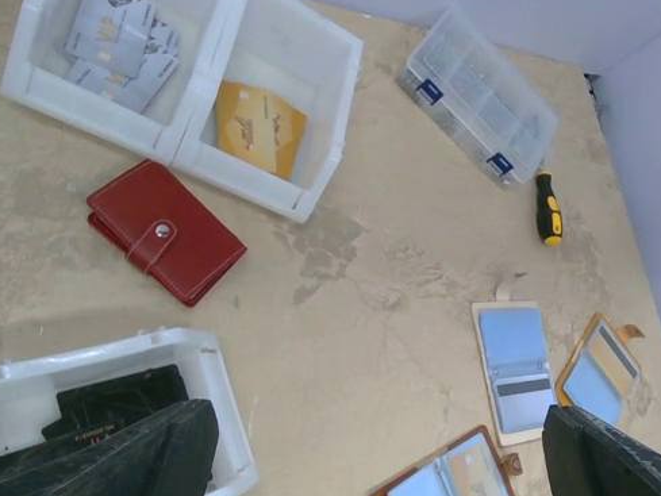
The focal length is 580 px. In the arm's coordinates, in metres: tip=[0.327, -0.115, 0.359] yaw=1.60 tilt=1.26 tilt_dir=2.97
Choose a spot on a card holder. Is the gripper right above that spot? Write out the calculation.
Card holder: at (150, 218)
Where the gripper would land: (135, 491)
Offset right in the picture ≈ -0.026 m, after correcting for the viewing angle (in raw pixels, the point is right of the landing spot)
Offset up in the picture ≈ 0.203 m
Picture right, in the arm's axes = (cos(yaw), sin(yaw)) = (cos(1.60), sin(1.60)) = (-0.029, 1.000)
Picture up, in the arm's axes = (-sin(yaw), cos(yaw)) = (-1.000, -0.029)
Move = offset right · picture right + offset up · picture up = -0.026 · (-0.029, 1.000) + 0.203 · (-1.000, -0.029) = (-0.202, -0.032) m
Goal = tip + move = (0.327, -0.115) + (-0.202, -0.032) = (0.125, -0.147) m
Distance to move = √((-0.202)² + (-0.032)²) = 0.205 m
Lined up (within 0.02 m)? 0.205 ≥ 0.02, so no
